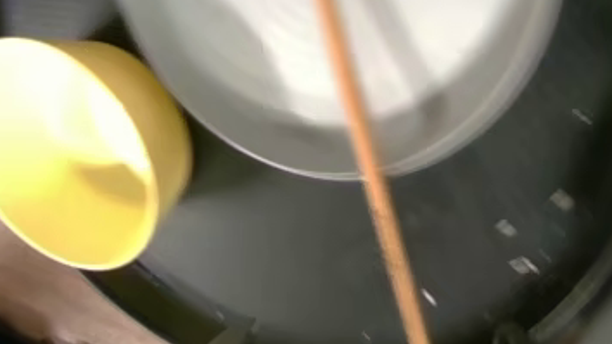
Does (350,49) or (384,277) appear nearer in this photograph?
(350,49)

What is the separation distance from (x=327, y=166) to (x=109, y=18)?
0.457 feet

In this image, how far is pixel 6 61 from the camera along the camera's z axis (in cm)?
28.1

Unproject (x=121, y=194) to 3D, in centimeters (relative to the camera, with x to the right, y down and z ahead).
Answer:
(-10.3, 1.2, 33.4)

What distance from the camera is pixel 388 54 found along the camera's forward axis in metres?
0.23

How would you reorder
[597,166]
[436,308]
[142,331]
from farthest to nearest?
[142,331] > [436,308] > [597,166]

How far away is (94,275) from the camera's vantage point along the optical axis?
1.197 ft

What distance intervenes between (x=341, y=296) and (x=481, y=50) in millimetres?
155

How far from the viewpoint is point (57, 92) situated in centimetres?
32.0

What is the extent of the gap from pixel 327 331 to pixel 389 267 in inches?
2.49

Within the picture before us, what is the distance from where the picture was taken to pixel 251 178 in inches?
11.74

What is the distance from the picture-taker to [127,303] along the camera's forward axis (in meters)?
0.36

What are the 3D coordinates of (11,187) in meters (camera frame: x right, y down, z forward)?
(-0.158, 0.008, 0.322)

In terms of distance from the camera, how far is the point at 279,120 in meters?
0.27

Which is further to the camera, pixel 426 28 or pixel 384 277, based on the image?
pixel 384 277

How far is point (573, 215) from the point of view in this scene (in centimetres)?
22.8

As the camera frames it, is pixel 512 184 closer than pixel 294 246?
Yes

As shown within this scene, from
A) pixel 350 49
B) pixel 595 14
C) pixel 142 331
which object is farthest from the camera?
pixel 142 331

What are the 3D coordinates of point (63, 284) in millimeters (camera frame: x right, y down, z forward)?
(-169, 78, 418)

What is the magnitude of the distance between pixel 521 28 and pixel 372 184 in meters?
0.08

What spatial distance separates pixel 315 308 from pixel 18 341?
0.28 meters

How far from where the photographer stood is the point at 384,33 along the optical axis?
22.9cm

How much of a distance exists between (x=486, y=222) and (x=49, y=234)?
0.758 ft
